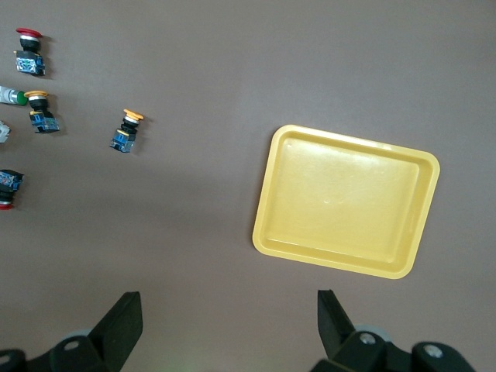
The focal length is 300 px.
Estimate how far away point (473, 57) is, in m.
0.572
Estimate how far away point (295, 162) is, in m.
0.608
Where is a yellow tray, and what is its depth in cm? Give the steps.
Location: (267, 225)
Opposite edges: (261, 186), (426, 219)
Size in pixels = √((426 − 261)² + (219 − 186)²) = 168 px
Physical size ≈ 33.5 cm
Distance from the camera = focal length × physical size ÷ size in pixels = 300 × 33.5 ÷ 168 = 59.8 cm
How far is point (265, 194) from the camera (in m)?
0.592
